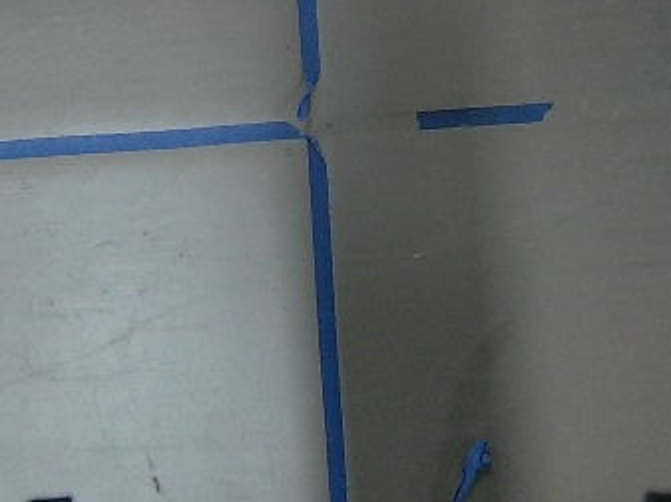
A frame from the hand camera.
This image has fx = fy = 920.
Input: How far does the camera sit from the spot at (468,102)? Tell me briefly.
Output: About 0.497m from the camera.
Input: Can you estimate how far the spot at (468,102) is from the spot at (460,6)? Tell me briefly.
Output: Best guess: 0.051m.
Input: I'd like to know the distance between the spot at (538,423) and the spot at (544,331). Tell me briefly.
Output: Estimated: 0.053m.
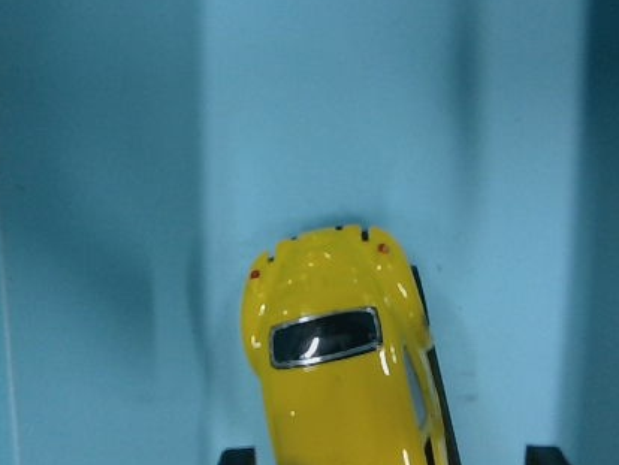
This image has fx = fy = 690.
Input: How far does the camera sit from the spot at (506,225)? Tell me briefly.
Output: About 0.181m from the camera.
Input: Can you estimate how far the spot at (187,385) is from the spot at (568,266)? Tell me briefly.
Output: Best guess: 0.111m.
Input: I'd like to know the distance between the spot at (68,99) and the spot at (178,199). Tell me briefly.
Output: Estimated: 0.040m.
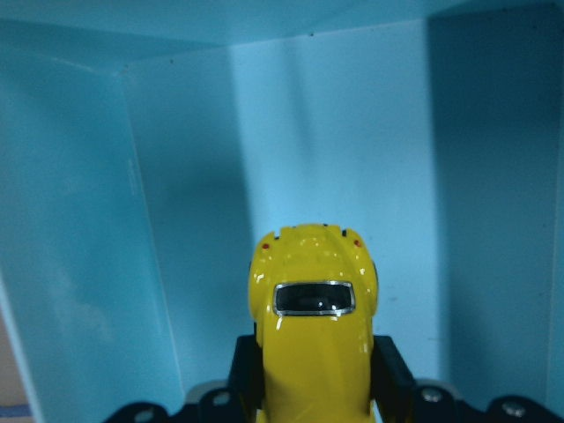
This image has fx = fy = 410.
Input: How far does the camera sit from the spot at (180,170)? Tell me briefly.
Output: About 0.223m from the camera.
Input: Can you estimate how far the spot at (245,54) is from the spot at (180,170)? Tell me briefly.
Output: Best guess: 0.070m.
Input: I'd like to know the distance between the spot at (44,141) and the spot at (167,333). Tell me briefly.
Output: Estimated: 0.137m.
